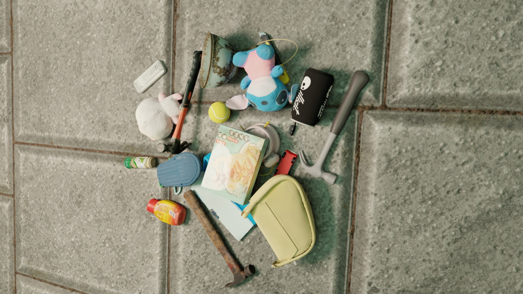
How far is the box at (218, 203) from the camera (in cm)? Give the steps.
Opposite edges: (203, 157), (252, 227)
True span parallel to the image plane ≈ 26.4 cm
Apparent span = √((252 - 203)² + (227 - 157)²) = 85 px
Focal length ≈ 370 px
Depth = focal length × true span / apparent span = 370 × 26.4 / 85 = 114.9 cm
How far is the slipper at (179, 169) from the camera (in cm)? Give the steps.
Opposite edges: (156, 170), (201, 170)
True span parallel to the image plane ≈ 14.3 cm
Apparent span = 201 - 156 = 45 px
Depth = focal length × true span / apparent span = 370 × 14.3 / 45 = 117.6 cm
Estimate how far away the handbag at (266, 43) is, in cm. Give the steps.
Opposite edges: (260, 41), (286, 62)
True span parallel to the image plane ≈ 9.5 cm
Apparent span = √((286 - 260)² + (62 - 41)²) = 33 px
Depth = focal length × true span / apparent span = 370 × 9.5 / 33 = 106.5 cm
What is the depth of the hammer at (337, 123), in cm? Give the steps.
Opposite edges: (358, 70), (322, 179)
True span parallel to the image plane ≈ 31.1 cm
Apparent span = √((358 - 322)² + (179 - 70)²) = 115 px
Depth = focal length × true span / apparent span = 370 × 31.1 / 115 = 100.1 cm
